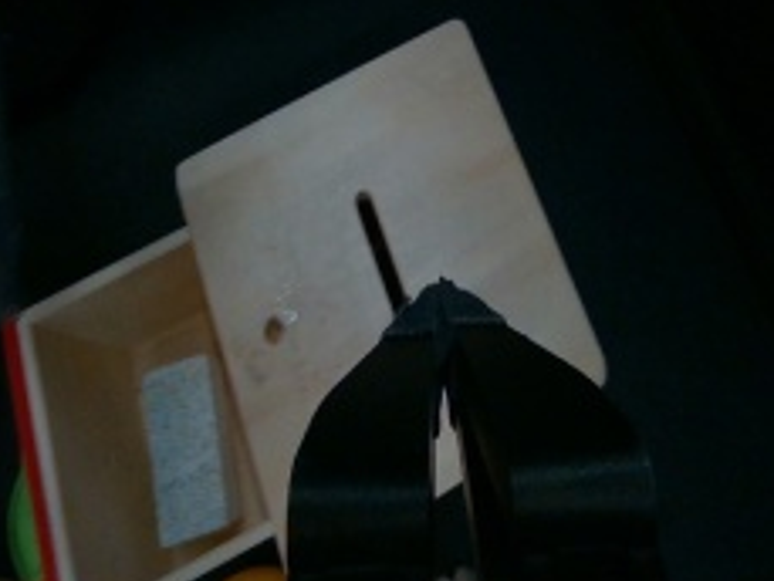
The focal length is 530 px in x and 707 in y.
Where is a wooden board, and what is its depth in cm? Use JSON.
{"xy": [420, 130], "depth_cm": 25.1}
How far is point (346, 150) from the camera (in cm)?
24.8
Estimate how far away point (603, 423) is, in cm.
7.7
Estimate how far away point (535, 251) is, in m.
0.238
